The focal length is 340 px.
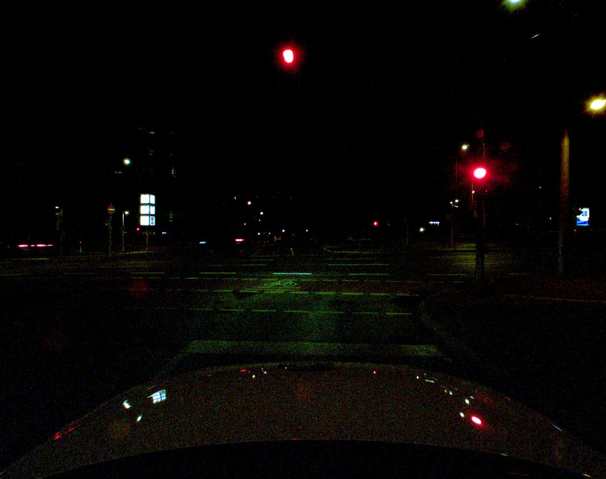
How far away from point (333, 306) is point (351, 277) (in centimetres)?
496

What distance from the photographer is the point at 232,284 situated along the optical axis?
34.5 ft

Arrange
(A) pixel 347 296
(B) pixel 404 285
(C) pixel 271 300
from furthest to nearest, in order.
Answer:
(B) pixel 404 285 → (A) pixel 347 296 → (C) pixel 271 300

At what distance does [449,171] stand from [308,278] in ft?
141

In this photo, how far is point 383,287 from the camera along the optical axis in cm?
998

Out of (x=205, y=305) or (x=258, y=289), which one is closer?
(x=205, y=305)

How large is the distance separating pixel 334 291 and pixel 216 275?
217 inches

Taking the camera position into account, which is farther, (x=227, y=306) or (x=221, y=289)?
(x=221, y=289)

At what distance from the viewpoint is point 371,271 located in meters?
14.1

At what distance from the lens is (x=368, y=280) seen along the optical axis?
11572mm

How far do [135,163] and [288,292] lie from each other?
59830 millimetres

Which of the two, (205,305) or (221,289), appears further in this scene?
(221,289)

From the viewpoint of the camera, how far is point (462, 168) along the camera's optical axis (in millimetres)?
48715

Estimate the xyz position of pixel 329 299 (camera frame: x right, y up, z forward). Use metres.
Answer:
(0.63, -1.41, 8.25)

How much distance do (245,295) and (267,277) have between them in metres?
3.60

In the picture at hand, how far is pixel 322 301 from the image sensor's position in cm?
795

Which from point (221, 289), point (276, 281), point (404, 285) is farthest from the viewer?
point (276, 281)

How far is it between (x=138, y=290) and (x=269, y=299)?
4.13 metres

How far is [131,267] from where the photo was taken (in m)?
17.3

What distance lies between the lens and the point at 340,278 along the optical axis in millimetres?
11869

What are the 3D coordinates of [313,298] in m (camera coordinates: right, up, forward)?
(0.26, -1.39, 8.28)

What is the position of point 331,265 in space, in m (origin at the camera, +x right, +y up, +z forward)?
(1.38, -1.22, 16.70)

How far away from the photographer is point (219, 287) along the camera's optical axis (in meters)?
9.95
